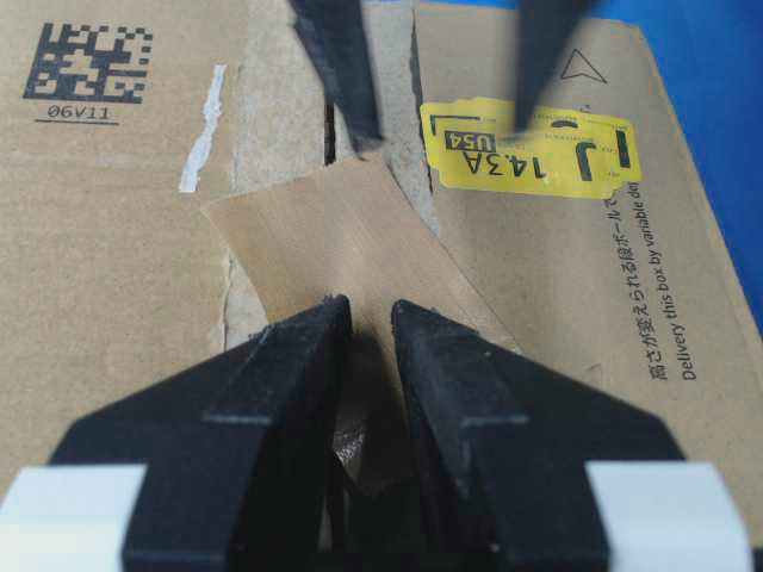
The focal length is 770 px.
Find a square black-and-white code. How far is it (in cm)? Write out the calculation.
Position in the image: (90, 60)
Edges: (33, 59), (149, 65)
Apparent size = √((149 - 33)² + (65 - 59)²) = 116 px
Actual size ≈ 3.1 cm
Depth = focal length · actual size / apparent size = 770 · 3.1 / 116 = 20.6 cm
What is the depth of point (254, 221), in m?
0.18
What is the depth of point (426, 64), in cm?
22.0
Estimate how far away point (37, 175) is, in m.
0.19
